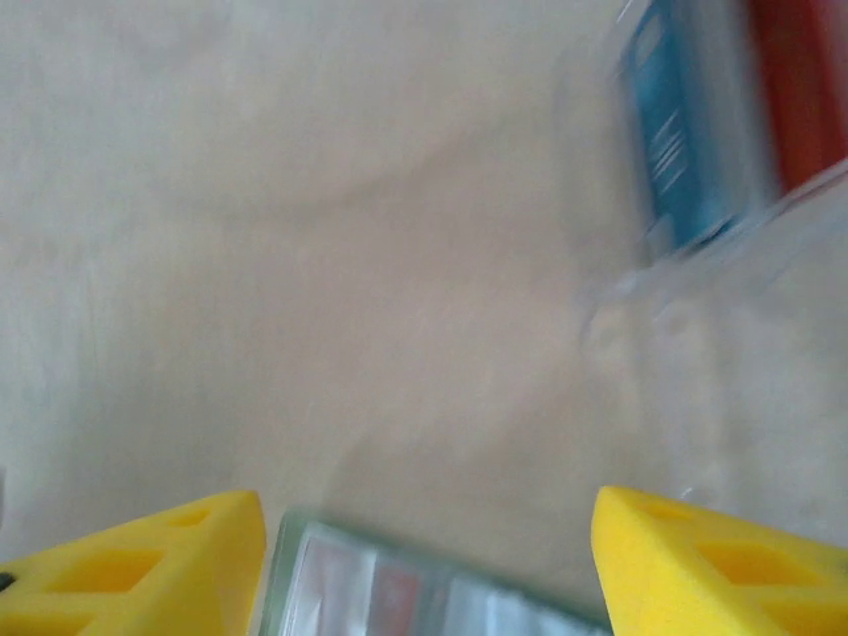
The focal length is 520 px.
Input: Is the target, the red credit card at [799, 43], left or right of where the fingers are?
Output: Right
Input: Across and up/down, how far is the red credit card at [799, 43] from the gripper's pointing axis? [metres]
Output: Right 0.109 m, up 0.078 m
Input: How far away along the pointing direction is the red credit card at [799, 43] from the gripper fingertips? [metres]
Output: 0.103 m
